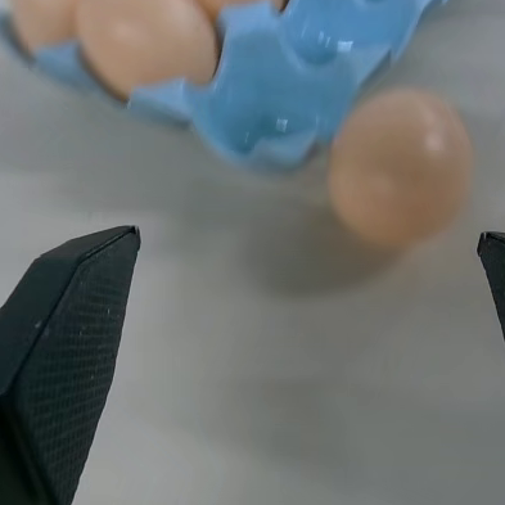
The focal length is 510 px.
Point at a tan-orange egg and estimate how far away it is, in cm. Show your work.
Position in the image: (401, 150)
Opposite edges: (329, 168), (470, 168)
Apparent size = 470 - 329 = 141 px
Physical size ≈ 3.8 cm
Distance from the camera = focal length × physical size / apparent size = 510 × 3.8 / 141 = 13.7 cm
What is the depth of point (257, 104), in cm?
17.5
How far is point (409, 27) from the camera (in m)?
0.188
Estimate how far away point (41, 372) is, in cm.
6.2
